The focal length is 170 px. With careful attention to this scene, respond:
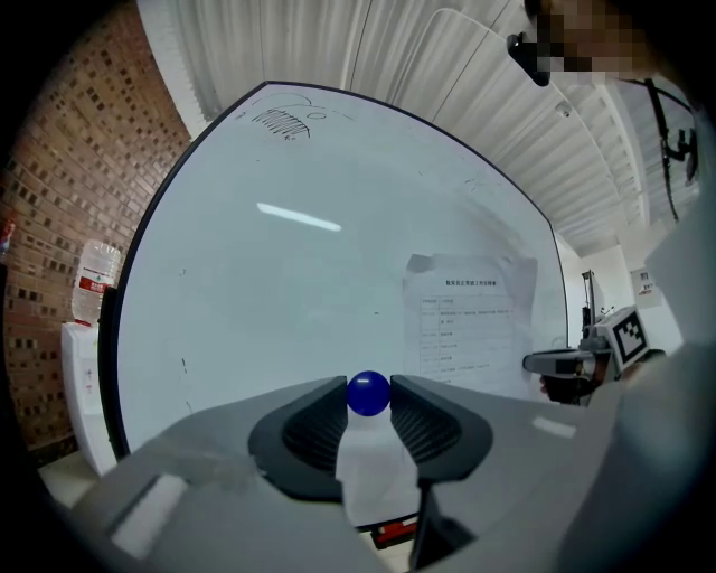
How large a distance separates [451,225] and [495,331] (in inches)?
8.23

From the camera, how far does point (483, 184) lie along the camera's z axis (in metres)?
0.338

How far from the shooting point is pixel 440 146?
317mm

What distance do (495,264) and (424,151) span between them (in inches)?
11.16

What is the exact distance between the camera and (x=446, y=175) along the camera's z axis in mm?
301

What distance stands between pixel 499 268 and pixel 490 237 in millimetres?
76

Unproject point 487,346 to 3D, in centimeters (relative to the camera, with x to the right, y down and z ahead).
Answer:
(21.8, 9.9, 24.2)

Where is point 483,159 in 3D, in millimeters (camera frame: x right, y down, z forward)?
(380, -398, 373)

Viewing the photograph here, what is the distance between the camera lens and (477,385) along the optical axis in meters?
0.225

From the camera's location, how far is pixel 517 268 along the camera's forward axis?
0.286m

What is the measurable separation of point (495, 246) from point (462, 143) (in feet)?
1.082

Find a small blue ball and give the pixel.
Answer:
(369, 393)

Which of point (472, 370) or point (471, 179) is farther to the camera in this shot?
point (471, 179)

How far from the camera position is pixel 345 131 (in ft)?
0.864

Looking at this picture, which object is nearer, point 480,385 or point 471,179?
point 480,385

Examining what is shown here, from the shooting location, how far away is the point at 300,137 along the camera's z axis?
24.3 cm

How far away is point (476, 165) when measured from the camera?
1.147 feet
